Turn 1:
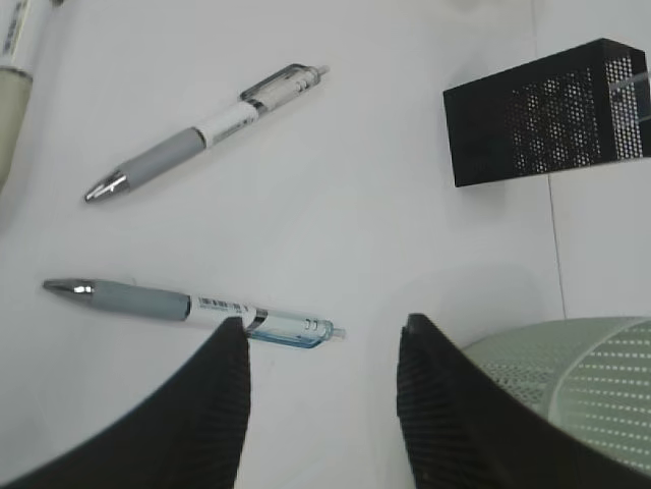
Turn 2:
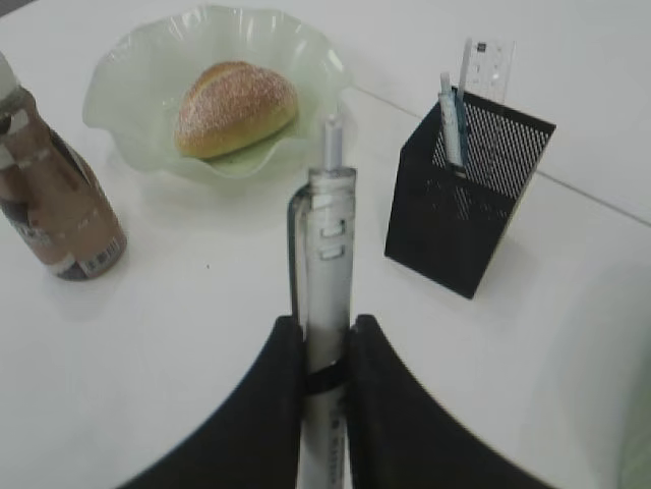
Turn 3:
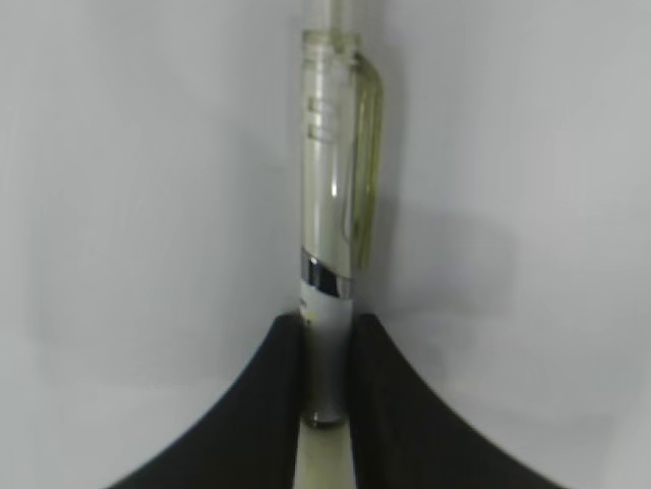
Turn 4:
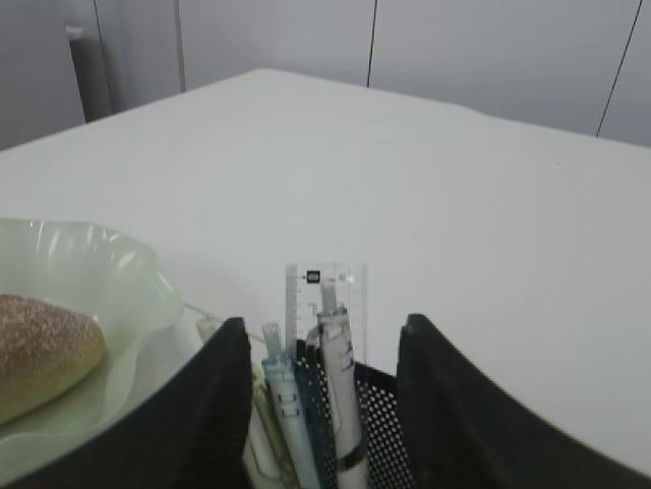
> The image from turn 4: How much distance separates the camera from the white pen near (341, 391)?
16.3 cm.
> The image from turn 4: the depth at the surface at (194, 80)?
110.5 cm.
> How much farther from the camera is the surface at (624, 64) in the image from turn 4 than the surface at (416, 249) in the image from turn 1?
39.7 cm.
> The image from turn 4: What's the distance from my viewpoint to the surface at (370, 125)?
71.0 cm.
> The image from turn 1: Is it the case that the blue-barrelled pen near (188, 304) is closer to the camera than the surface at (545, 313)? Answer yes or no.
Yes.
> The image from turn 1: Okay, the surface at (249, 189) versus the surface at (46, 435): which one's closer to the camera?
The surface at (46, 435).
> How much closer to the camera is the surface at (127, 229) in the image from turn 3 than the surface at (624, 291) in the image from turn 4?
28.5 cm.
